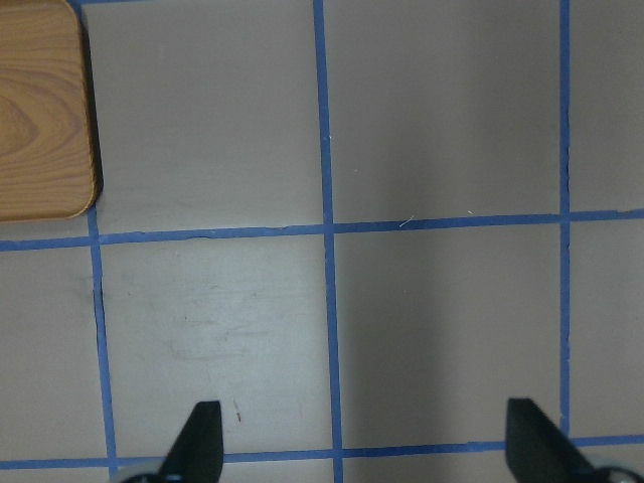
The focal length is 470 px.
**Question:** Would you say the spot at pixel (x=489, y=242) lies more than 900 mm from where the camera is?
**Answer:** No.

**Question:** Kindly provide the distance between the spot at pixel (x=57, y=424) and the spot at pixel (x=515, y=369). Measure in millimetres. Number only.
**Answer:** 490

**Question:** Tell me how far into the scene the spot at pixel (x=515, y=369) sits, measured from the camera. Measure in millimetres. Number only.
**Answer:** 488

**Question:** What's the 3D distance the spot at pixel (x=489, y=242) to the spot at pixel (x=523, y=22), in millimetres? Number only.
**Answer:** 220

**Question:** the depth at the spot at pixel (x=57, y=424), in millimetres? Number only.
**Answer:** 496

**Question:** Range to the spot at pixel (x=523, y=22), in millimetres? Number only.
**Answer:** 461

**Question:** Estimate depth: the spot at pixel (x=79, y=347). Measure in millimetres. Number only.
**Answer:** 489

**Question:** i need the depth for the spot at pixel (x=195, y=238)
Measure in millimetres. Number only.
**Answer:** 480

